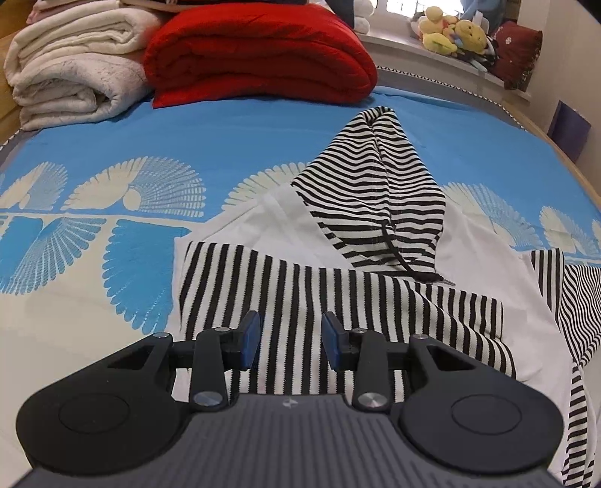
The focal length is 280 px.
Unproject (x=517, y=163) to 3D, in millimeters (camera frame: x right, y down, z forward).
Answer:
(621, -239, 559)

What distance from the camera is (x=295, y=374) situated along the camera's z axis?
234 millimetres

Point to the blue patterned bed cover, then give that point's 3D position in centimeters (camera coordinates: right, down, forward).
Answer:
(187,135), at (-20.9, -22.6, 49.6)

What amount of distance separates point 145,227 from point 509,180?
726 millimetres

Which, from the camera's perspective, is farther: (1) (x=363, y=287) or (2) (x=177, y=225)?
(2) (x=177, y=225)

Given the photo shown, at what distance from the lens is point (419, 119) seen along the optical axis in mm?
623

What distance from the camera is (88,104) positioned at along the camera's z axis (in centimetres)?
52.6

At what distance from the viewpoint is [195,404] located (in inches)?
2.23

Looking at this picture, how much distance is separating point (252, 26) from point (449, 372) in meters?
0.65

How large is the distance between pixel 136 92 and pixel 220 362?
0.77 metres

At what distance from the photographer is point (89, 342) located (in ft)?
0.76

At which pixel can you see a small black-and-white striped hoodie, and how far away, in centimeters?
[300,293], 28.4 centimeters

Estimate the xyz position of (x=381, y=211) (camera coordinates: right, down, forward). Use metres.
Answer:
(0.113, -0.049, 0.345)

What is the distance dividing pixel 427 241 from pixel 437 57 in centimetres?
105.6

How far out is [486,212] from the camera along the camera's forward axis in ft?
1.34

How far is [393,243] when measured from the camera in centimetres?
30.3

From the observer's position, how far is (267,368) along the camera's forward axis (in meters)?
0.24

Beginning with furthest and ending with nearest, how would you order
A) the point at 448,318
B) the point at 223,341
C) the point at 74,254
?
the point at 74,254 > the point at 448,318 > the point at 223,341

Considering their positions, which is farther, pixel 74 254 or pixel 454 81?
pixel 454 81

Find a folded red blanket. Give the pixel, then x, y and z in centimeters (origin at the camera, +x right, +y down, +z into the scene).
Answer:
[259, 56], at (-7.5, -43.7, 52.1)
